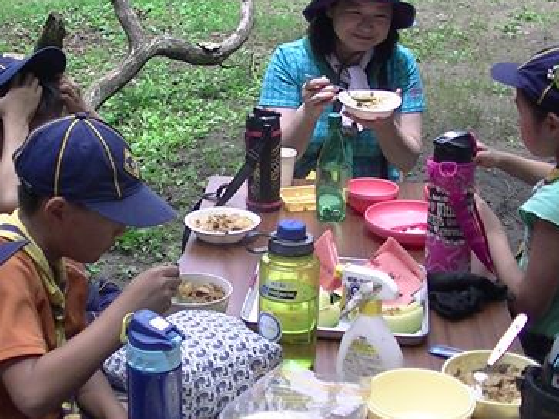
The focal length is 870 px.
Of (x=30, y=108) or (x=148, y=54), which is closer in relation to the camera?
(x=30, y=108)

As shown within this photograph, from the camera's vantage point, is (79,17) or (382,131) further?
(79,17)

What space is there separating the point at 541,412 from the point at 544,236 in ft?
4.29

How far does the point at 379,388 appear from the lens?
6.82ft

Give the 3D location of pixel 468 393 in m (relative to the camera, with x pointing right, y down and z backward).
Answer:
(0.44, 0.43, -2.06)

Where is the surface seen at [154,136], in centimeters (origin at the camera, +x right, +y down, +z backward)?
(-108, -63, -751)

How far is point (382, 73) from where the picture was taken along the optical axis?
162 inches

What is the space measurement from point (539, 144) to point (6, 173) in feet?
5.87

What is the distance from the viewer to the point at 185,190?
21.6 feet

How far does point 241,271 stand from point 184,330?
692 mm

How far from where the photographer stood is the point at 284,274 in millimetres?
2213

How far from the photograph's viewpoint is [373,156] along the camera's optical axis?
13.5 ft

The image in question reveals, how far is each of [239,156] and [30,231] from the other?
482 centimetres

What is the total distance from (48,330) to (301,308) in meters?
0.68

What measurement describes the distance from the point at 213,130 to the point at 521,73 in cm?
501

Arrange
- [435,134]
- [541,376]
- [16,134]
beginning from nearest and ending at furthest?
[541,376]
[16,134]
[435,134]

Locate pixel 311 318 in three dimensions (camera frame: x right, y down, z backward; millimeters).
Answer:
(84, 285, -2289)

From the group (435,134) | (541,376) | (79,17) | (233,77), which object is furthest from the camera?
(79,17)

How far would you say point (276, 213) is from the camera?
3370 millimetres

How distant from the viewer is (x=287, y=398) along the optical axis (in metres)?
1.97

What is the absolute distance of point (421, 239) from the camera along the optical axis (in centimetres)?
306

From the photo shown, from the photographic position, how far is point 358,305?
222 centimetres

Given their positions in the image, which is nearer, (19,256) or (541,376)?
(541,376)
